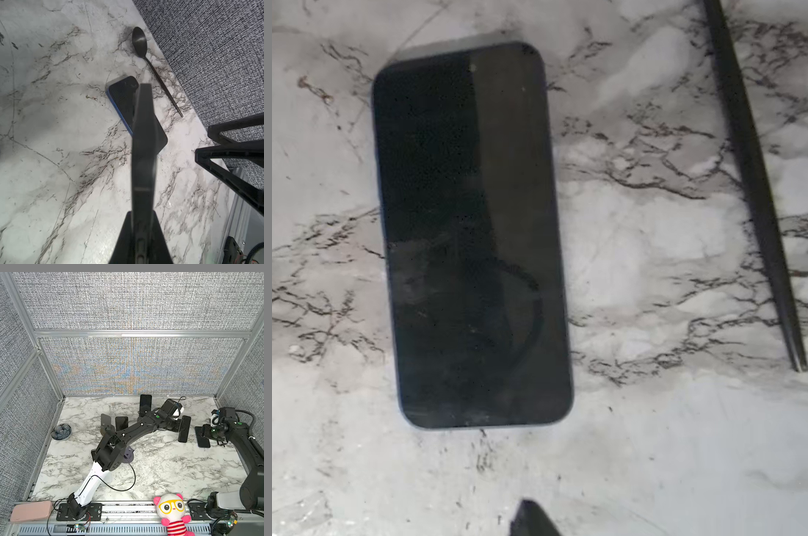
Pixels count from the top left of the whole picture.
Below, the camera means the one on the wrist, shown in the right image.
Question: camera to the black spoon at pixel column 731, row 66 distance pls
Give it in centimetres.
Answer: 22.9 cm.

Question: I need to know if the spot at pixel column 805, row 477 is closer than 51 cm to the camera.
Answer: Yes.

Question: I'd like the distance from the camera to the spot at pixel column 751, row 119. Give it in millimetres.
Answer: 233 mm.

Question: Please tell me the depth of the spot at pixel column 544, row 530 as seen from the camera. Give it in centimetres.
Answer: 9.1 cm.

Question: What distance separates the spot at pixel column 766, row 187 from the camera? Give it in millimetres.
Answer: 235 mm.

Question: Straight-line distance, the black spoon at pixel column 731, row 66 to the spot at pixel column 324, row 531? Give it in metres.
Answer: 0.244 m.

